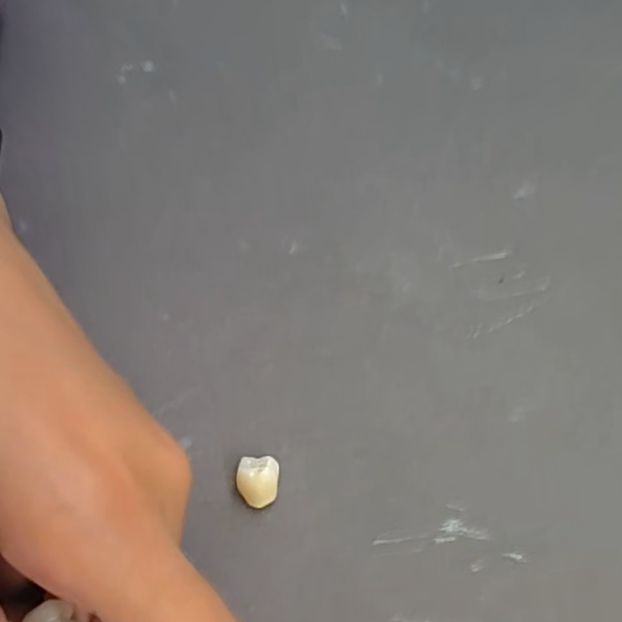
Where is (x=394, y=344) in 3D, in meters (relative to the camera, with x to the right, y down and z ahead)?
(0.024, 0.010, 0.166)

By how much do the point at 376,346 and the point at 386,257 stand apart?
2.9 centimetres

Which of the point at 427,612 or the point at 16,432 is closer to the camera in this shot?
the point at 16,432

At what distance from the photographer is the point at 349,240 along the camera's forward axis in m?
0.18

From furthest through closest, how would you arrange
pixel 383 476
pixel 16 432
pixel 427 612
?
1. pixel 383 476
2. pixel 427 612
3. pixel 16 432

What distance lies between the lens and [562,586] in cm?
12.7

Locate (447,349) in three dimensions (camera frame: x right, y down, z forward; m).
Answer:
(0.039, 0.012, 0.165)

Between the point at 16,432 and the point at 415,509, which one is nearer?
the point at 16,432

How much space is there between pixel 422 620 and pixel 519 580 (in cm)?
2.5

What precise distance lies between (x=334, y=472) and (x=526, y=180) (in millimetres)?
111

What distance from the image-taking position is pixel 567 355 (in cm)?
16.1

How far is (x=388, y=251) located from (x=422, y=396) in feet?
0.15

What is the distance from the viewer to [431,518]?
0.14m

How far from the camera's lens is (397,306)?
171mm

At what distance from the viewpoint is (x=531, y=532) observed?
0.438 feet

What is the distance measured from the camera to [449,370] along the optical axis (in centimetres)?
16.1

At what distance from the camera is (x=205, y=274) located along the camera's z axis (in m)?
0.18

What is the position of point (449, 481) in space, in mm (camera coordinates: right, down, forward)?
(36, 44, 144)

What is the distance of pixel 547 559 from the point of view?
0.426 ft

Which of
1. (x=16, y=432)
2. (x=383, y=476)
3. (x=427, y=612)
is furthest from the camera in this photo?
(x=383, y=476)

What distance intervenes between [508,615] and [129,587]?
3.41 inches

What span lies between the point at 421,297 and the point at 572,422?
5.4 centimetres
